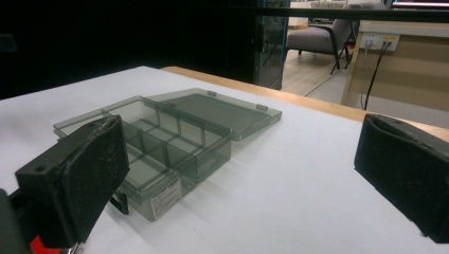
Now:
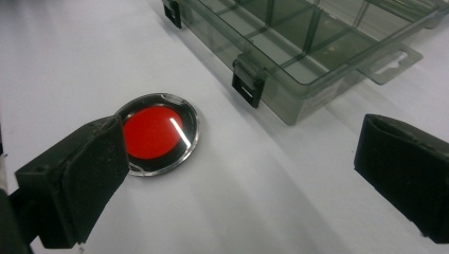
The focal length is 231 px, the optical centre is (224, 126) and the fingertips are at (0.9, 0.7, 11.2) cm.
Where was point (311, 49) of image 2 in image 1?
[171, 164]
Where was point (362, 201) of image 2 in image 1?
out of view
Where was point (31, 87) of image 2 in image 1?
out of view
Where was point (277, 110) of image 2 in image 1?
[144, 212]
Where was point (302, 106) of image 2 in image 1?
[151, 205]
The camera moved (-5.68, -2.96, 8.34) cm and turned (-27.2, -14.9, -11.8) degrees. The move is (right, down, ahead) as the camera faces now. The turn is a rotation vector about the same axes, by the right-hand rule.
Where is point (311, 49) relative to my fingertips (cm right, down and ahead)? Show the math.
Match in image 1: (171, 164)
Lens distortion: small
Without the rotation = (171, 164) rotated by (27.2, 14.9, 11.8) degrees = (237, 46)
Disparity in x = 237 - 311 = -74 px
Pixels from centre = 237 - 224 = 13 px
Depth = (focal length * move right - pixels from centre * move ahead) / disparity = (231 * (-5.68) - 13 * 8.34) / (-74) = (-1312.08 - 108.42) / (-74) = -1420.5 / (-74) = 19.2 cm
Right of the camera = (x - centre x) * depth / focal length = (311 - 224) * 19.2 / 231 = 7.2 cm
Down from the camera = (y - centre y) * depth / focal length = (49 - 126) * 19.2 / 231 = -6.4 cm
From the fingertips = (right, down, depth) - fingertips = (7.2, -6.4, 19.2) - (0.9, 0.7, 11.2) = (6.3, -7.1, 8.0) cm
Is that point where the fingertips would close? no
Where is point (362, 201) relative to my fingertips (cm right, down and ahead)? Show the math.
Match in image 1: out of view, so can't triangulate
Depth by eye ~ 12.6 cm
Right of the camera = (x - centre x) * depth / focal length = (362 - 224) * 12.6 / 231 = 7.5 cm
Down from the camera = (y - centre y) * depth / focal length = (201 - 126) * 12.6 / 231 = 4.1 cm
From the fingertips = (right, down, depth) - fingertips = (7.5, 4.1, 12.6) - (0.9, 0.7, 11.2) = (6.6, 3.4, 1.4) cm
Is that point where the fingertips would close? no
